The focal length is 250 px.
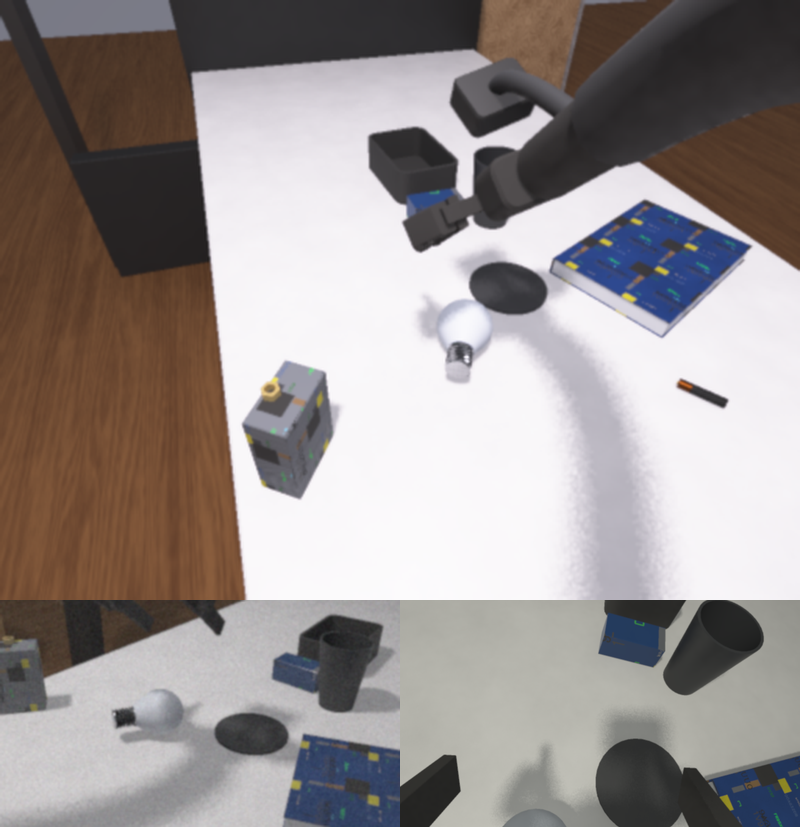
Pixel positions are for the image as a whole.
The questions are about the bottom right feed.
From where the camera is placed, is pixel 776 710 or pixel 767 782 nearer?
pixel 767 782

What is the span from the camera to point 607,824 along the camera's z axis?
232 millimetres

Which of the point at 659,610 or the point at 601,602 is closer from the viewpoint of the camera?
the point at 659,610

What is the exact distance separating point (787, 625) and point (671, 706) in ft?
0.97

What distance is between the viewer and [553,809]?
0.745 ft

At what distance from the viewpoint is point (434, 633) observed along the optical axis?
0.901 feet

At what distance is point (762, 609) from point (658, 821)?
0.41 meters

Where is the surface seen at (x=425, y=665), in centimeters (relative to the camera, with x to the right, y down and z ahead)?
(-18.2, -5.1, 25.7)

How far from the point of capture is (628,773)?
0.25 metres

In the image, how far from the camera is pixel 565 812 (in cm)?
22.9

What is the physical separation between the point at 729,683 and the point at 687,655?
11.8cm

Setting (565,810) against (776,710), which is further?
(776,710)

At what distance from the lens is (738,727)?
31.3cm

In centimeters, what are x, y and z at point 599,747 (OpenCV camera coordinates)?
(-0.1, 3.5, 26.2)

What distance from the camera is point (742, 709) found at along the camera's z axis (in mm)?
326

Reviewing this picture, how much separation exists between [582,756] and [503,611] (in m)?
0.21

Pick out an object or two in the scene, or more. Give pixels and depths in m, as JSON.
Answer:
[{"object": "coaster", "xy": [639, 786], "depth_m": 0.249}, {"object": "cup", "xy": [707, 653], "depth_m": 0.240}, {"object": "box", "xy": [632, 640], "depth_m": 0.288}]

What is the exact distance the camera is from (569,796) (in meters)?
0.23
